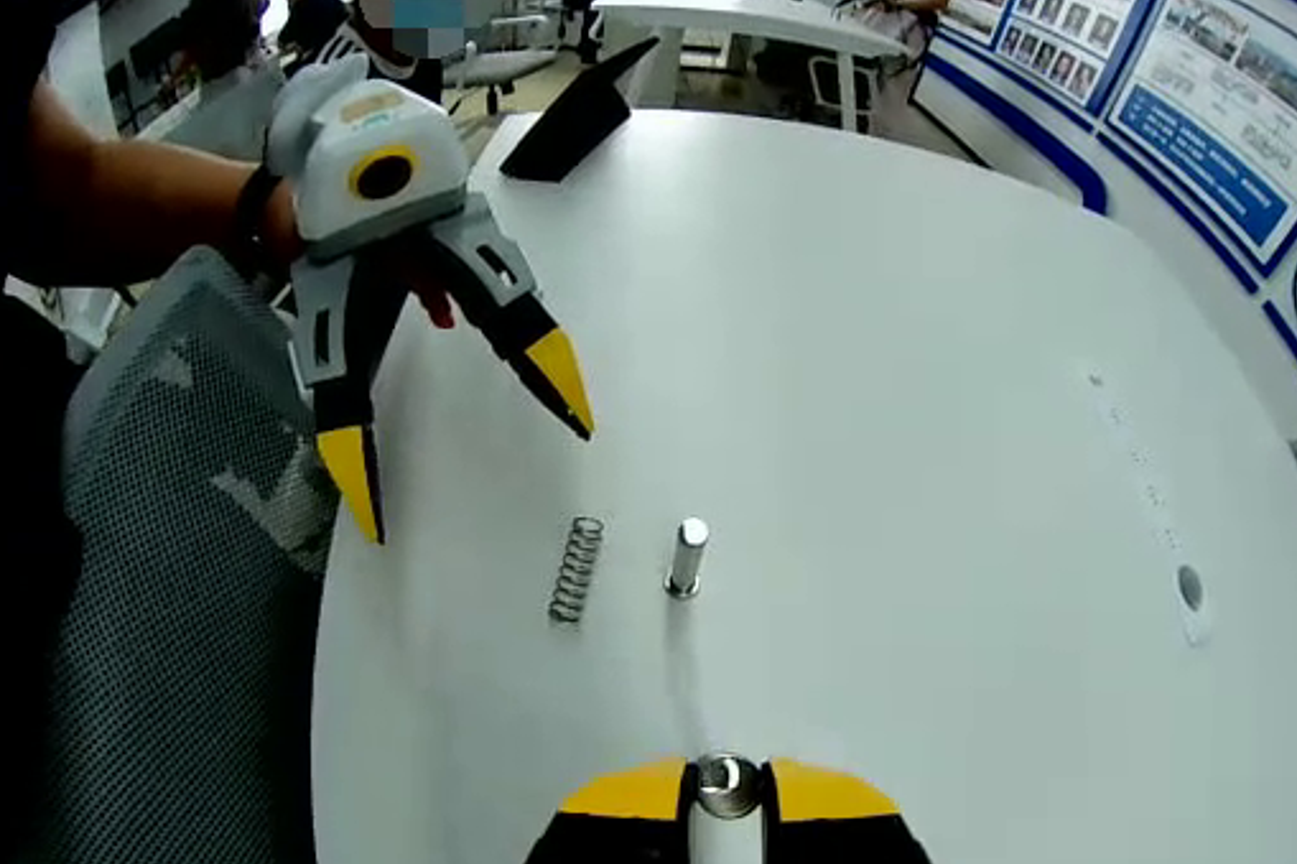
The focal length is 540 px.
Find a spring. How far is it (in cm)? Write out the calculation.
Location: (582, 544)
Edge pixels: (562, 620), (590, 519)
Size in pixels = √((590 − 562)² + (620 − 519)²) = 105 px
Actual size ≈ 5.1 cm
Distance from the camera = focal length × actual size / size in pixels = 540 × 5.1 / 105 = 26.2 cm
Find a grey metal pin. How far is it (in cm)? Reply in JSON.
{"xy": [689, 536], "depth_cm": 20.6}
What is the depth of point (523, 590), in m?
0.243
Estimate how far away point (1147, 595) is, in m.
0.305
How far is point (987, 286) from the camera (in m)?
0.451
